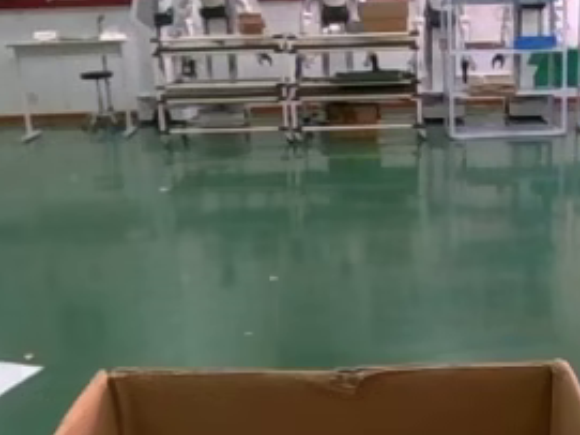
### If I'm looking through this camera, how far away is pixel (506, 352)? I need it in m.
Estimated at 2.585 m.

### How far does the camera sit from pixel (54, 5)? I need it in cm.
Close to 686.8 cm.

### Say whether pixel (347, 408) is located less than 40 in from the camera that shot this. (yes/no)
Yes.

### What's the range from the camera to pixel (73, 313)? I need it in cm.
Maybe 321.6 cm.

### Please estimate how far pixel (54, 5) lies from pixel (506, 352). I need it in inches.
I'd say 210.4 in.

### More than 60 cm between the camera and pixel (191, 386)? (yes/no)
No.

